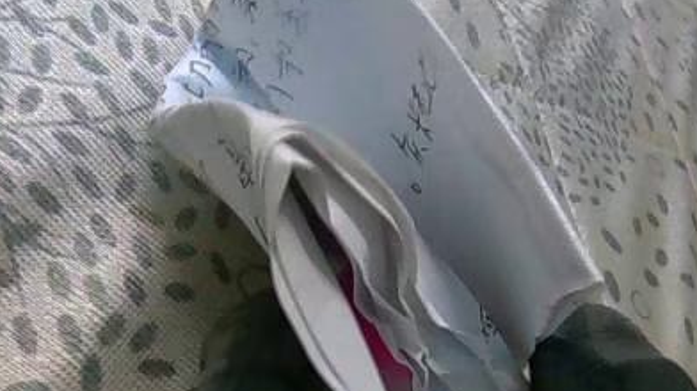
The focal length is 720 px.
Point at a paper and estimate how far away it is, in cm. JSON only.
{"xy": [319, 102], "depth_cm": 10.2}
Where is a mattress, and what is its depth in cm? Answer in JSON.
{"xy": [15, 274], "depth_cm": 8.9}
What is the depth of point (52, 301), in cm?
9.1
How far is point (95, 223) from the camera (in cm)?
9.8
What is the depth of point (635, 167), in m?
0.230
